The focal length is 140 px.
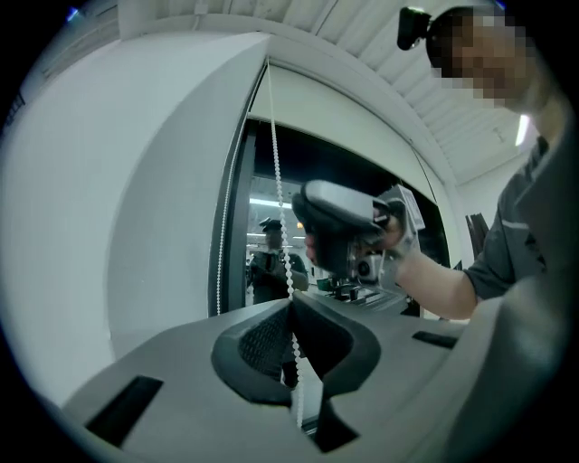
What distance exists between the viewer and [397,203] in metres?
0.142

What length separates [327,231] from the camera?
0.168 m

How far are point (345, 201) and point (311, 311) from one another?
0.351ft

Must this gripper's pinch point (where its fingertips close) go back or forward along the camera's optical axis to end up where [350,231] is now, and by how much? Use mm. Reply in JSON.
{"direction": "forward", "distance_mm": 50}

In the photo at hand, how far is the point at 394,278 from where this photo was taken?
0.137 metres

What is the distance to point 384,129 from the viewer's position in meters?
0.784

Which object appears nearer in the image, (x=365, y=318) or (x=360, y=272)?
(x=365, y=318)

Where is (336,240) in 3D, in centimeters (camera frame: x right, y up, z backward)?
(6.1, -1.2, -17.2)

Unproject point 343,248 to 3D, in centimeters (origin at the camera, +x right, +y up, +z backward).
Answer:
(7.1, -2.3, -17.2)

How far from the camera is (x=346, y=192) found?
0.444 feet

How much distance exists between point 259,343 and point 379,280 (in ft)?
0.453

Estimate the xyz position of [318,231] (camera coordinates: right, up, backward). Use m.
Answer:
(0.036, 0.000, -0.169)

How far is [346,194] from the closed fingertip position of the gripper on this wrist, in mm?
107

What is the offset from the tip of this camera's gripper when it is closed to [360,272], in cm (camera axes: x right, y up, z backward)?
(7.7, 0.3, -3.9)

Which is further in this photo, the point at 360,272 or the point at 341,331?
the point at 360,272

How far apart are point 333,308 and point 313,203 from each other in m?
0.095

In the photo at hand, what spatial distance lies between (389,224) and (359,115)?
96.0cm

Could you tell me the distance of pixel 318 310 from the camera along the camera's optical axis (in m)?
0.077

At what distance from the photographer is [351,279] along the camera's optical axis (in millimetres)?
159

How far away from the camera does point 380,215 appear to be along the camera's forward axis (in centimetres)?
14.1

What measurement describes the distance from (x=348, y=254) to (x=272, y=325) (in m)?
0.133

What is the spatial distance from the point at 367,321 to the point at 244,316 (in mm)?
66

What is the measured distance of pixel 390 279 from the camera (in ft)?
0.445
